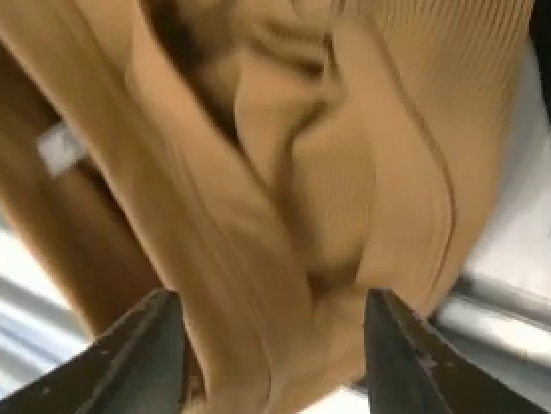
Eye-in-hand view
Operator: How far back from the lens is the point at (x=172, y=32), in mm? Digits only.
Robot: 225
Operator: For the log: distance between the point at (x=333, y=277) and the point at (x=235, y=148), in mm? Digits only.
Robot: 46
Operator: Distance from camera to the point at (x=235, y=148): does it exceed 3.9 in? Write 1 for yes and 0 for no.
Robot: 1
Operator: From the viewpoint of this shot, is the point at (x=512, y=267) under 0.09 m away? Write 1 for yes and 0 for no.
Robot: 0
